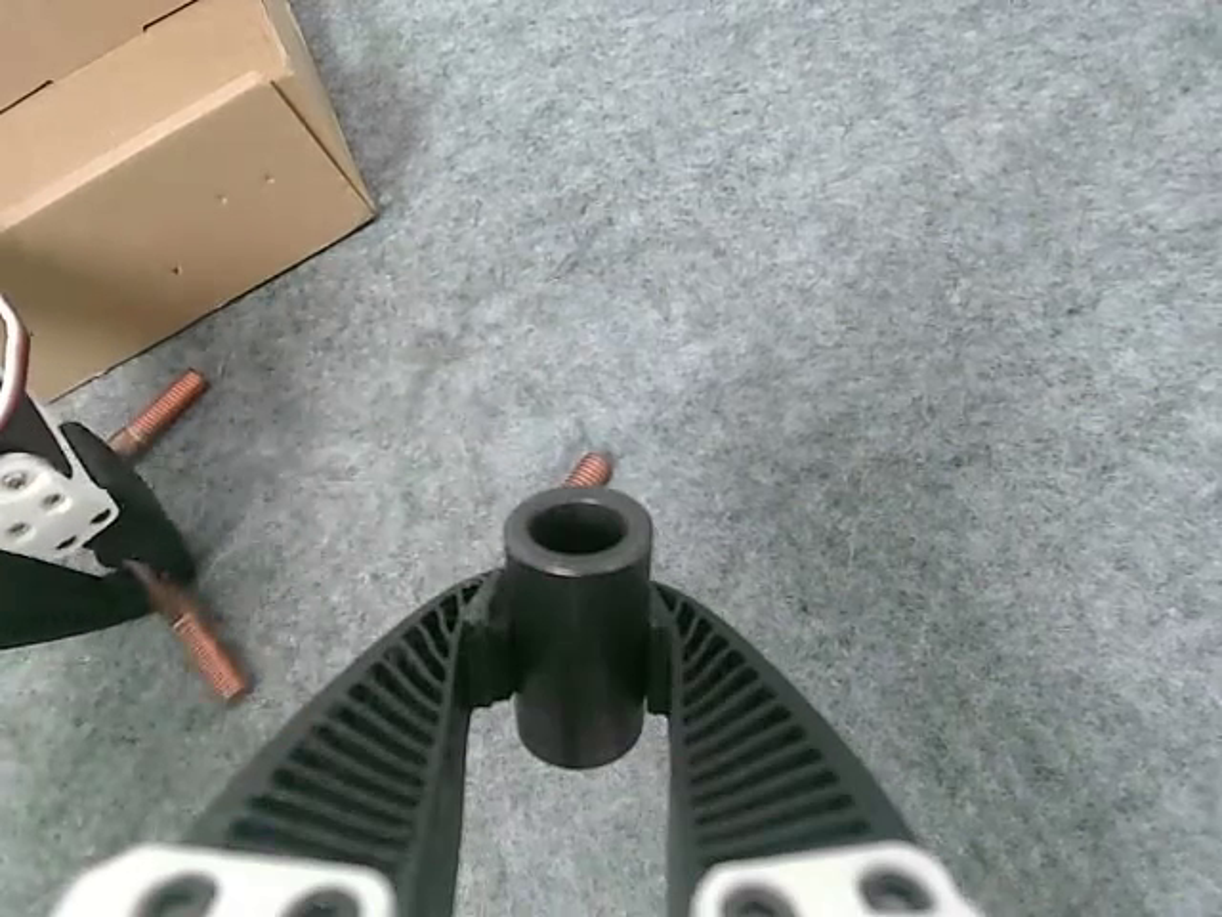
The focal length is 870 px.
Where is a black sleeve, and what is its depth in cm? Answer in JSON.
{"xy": [579, 633], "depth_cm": 11.4}
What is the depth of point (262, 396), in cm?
29.3
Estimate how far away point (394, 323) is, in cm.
29.3
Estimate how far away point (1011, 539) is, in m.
0.217
